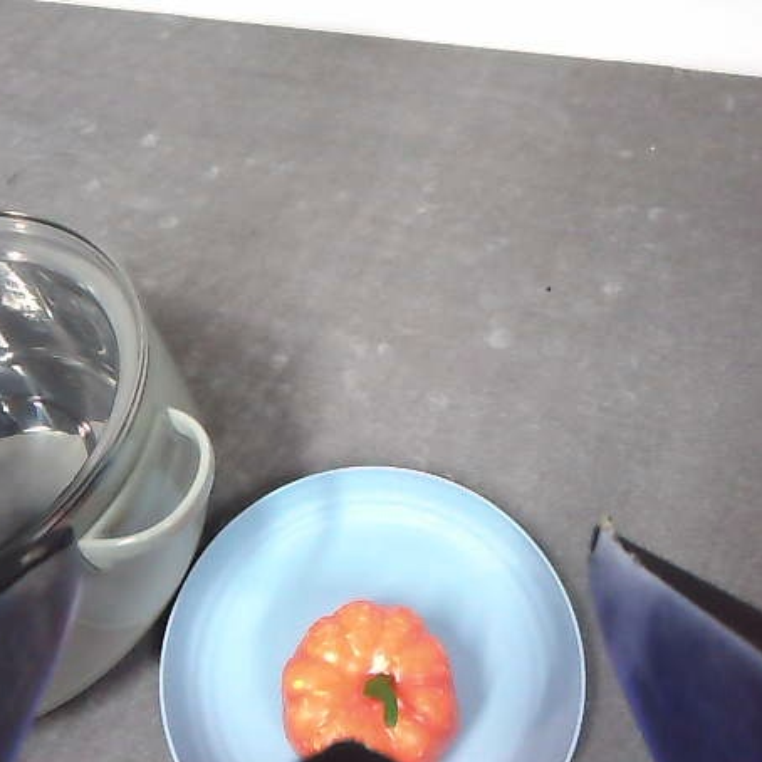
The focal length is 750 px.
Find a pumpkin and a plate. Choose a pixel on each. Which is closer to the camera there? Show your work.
Pumpkin: pixel (371, 680), depth ≈ 31.7 cm
Plate: pixel (291, 573), depth ≈ 41.0 cm
Compare the depths: 31.7 < 41.0
Closer to the camera: pumpkin
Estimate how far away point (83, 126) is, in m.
0.686
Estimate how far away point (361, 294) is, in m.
0.531
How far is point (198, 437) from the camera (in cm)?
32.4
